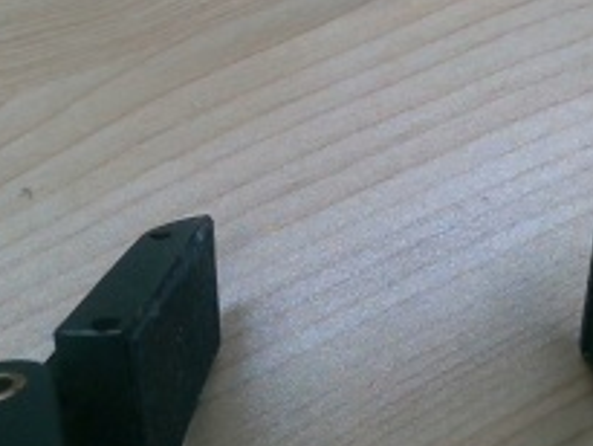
the point at [169, 241] to the point at [79, 427] straight line (millimeters) = 30
the point at [117, 293] to the point at [111, 392] straight line (millimeters) = 13
foreground pick, the point at [169, 241] vs the point at [79, 427] = point at [79, 427]
viewer distance to the point at [111, 392] (millimeters) = 70
the point at [160, 340] camera distance (millimeters) = 76
the point at [117, 293] depth (millimeters) = 78
